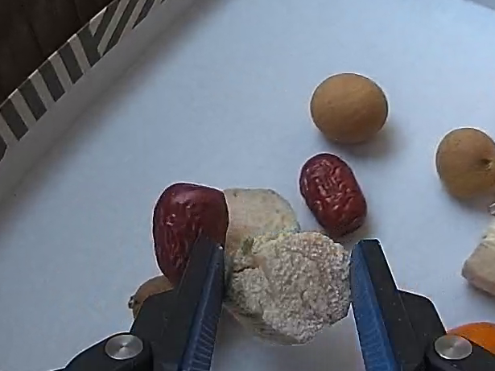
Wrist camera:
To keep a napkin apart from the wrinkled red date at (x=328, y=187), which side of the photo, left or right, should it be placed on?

left

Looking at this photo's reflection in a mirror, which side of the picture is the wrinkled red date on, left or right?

left

